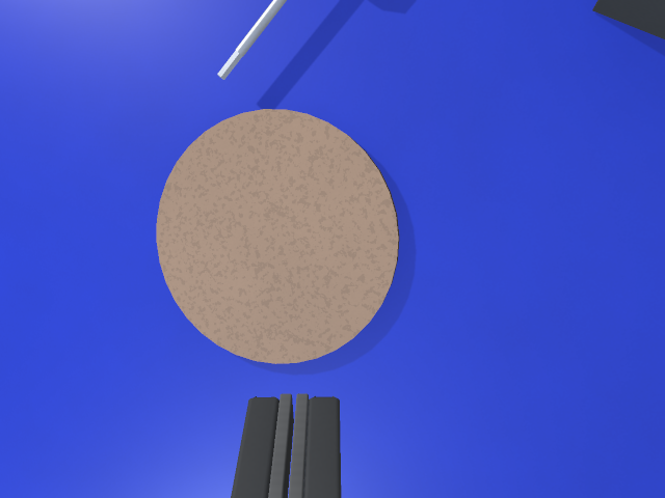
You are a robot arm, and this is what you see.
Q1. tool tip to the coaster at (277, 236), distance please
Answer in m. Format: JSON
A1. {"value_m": 0.074}

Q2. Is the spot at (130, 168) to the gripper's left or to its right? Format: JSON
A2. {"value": "left"}

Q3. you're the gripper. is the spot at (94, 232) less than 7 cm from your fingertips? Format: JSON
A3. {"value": false}

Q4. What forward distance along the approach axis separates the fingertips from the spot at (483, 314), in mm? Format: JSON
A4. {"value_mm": 51}

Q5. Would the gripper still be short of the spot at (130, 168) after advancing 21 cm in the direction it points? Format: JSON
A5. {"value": false}

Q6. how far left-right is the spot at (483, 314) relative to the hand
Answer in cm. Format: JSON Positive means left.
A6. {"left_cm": -5.8}

